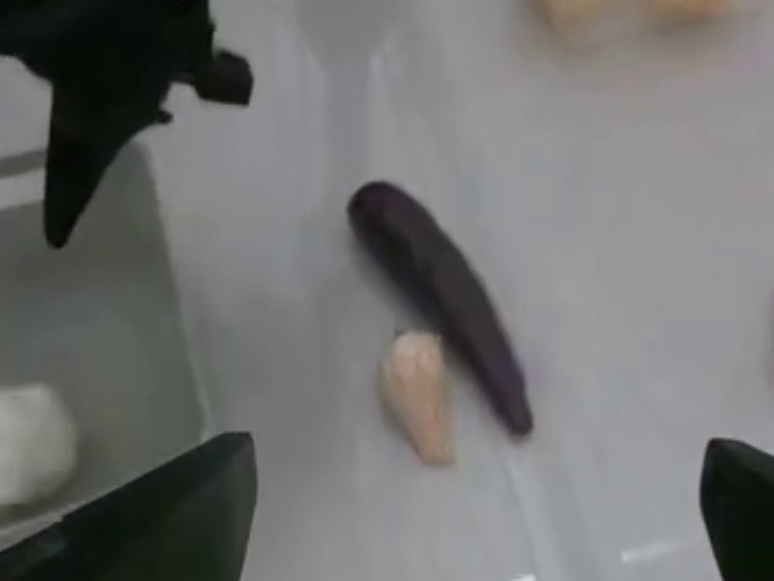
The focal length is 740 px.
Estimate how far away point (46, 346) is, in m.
0.402
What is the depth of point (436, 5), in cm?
55.4
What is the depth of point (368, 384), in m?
0.393
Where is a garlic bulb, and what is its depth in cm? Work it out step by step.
Location: (416, 368)
Opposite edges: (410, 332), (420, 456)
Size in the image = sqrt((420 - 410)**2 + (456 - 332)**2) = 124 px
Actual size ~ 6.2 cm
Depth = focal length * actual size / size in the image = 740 * 6.2 / 124 = 37.0 cm
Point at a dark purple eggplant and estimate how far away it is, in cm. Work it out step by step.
Location: (421, 259)
Opposite edges: (363, 186), (525, 390)
Size in the image = sqrt((525 - 363)**2 + (390 - 186)**2) = 260 px
Actual size ~ 14.5 cm
Depth = focal length * actual size / size in the image = 740 * 14.5 / 260 = 41.3 cm
